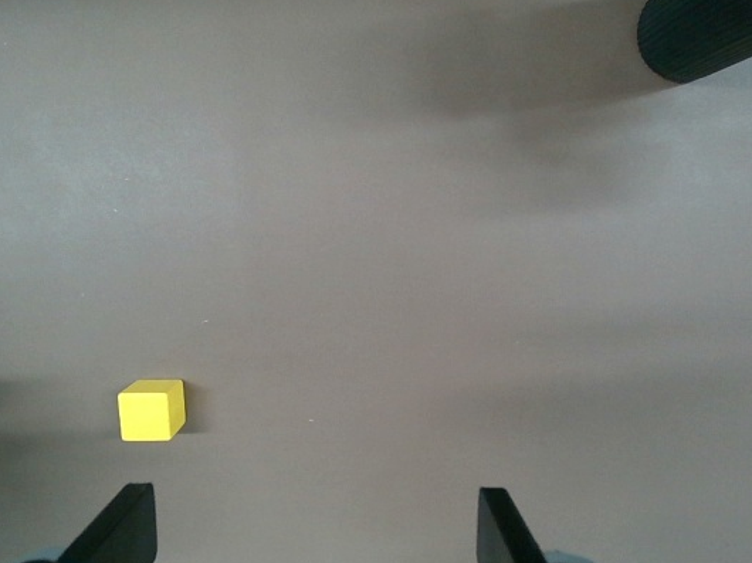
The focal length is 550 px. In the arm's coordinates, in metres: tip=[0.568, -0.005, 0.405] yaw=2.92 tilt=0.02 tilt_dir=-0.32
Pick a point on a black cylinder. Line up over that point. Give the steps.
Black cylinder: at (721, 12)
Spot straight below the gripper: (352, 314)
Gap right in the image ~ 0.273 m
Gap up in the image ~ 0.240 m
Image right, in the arm's axes = (cos(yaw), sin(yaw)) = (cos(2.92), sin(2.92)) = (-0.976, 0.220)
Image up, in the arm's axes = (-sin(yaw), cos(yaw)) = (-0.220, -0.976)
Move = gap right * image right + gap up * image up = 0.273 * (-0.976, 0.220) + 0.240 * (-0.220, -0.976) = (-0.319, -0.174) m
Target = tip + move = (0.568, -0.005) + (-0.319, -0.174) = (0.249, -0.179) m
Length of the move = sqrt((-0.319)**2 + (-0.174)**2) = 0.363 m
Already lined up (within 0.02 m)? 0.363 >= 0.02, so no
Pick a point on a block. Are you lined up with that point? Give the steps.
Block: at (151, 404)
Spot straight below the gripper: (352, 314)
Gap right in the image ~ -0.194 m
Gap up in the image ~ -0.080 m
Image right, in the arm's axes = (cos(yaw), sin(yaw)) = (cos(2.92), sin(2.92)) = (-0.976, 0.220)
Image up, in the arm's axes = (-sin(yaw), cos(yaw)) = (-0.220, -0.976)
Move = gap right * image right + gap up * image up = -0.194 * (-0.976, 0.220) + (-0.080) * (-0.220, -0.976) = (0.207, 0.035) m
Target = tip + move = (0.568, -0.005) + (0.207, 0.035) = (0.775, 0.030) m
Length of the move = sqrt(0.207**2 + 0.035**2) = 0.210 m
Lined up (within 0.02 m)? 0.210 >= 0.02, so no
